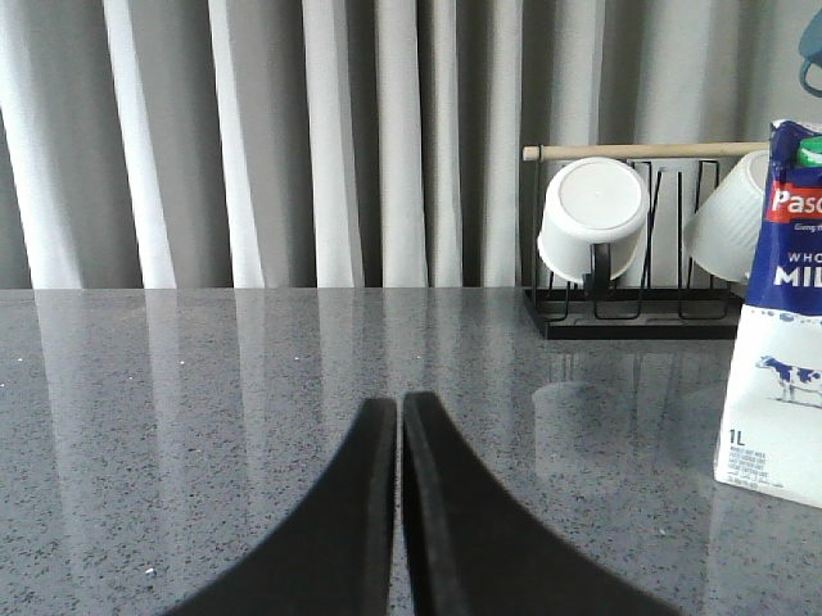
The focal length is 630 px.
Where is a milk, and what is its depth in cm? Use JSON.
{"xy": [781, 321], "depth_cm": 32.6}
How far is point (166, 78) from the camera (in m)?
0.753
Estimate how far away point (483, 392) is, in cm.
48.9
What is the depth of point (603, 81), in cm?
74.0
